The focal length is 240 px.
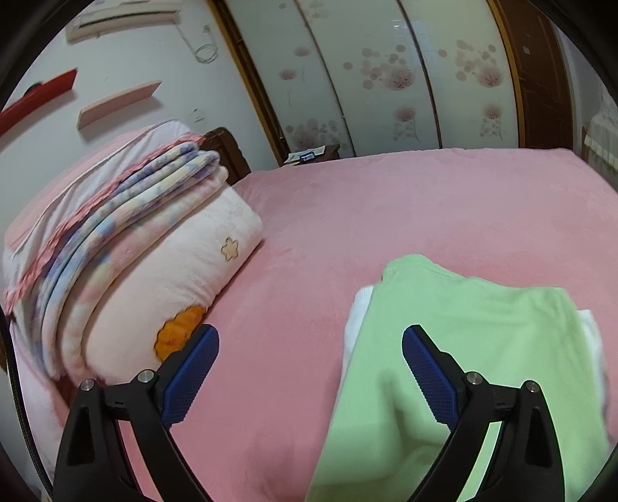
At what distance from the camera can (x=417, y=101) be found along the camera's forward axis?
4.423 feet

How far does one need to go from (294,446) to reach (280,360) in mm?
180

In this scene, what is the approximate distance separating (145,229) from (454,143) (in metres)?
1.93

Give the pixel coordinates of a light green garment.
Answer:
(475, 347)

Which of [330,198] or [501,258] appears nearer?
[501,258]

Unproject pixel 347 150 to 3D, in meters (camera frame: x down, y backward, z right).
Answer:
(-0.982, -1.944, 0.337)

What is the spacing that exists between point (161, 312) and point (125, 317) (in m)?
0.09

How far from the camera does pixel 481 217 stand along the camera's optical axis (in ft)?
1.85

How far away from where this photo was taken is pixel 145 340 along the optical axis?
0.41 meters

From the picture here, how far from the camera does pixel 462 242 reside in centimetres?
52.3

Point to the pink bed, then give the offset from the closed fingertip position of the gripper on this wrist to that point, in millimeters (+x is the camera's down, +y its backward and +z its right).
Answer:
(425, 212), offset (-186, -545, 364)

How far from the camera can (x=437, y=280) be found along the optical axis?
233mm

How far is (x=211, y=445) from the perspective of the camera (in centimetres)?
32.7

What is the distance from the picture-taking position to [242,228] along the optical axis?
69.3 cm

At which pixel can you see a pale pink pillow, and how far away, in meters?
[185, 278], 0.519 meters

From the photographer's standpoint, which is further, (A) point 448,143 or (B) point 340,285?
(A) point 448,143

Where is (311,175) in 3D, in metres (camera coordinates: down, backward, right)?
(-0.461, -1.225, 0.015)

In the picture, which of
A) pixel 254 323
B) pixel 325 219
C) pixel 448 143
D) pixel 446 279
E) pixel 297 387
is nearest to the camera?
pixel 446 279

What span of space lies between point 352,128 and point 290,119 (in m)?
0.58

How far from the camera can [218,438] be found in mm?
337
